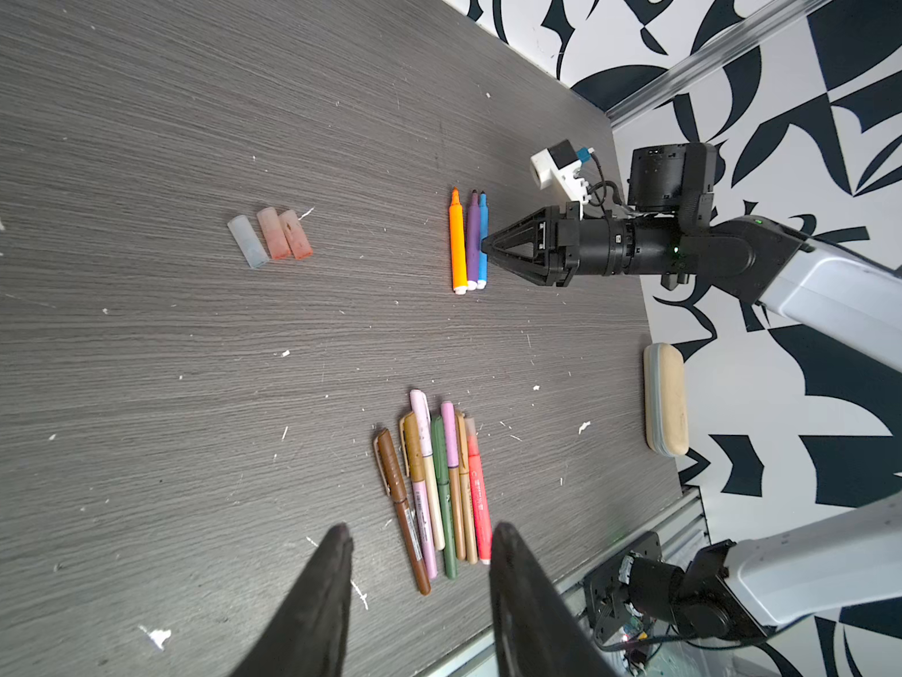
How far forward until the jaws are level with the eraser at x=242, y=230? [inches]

9.2

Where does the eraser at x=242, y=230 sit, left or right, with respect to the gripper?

left

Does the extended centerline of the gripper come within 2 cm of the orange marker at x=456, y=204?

No.

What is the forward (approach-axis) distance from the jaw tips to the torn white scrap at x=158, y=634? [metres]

0.071

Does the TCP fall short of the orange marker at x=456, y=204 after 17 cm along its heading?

Yes.

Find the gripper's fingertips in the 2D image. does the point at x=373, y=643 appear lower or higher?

Lower.

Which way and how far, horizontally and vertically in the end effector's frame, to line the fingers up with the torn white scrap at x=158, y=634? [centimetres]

left by 15.5 / down by 17.0

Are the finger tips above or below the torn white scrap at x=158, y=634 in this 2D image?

Above.

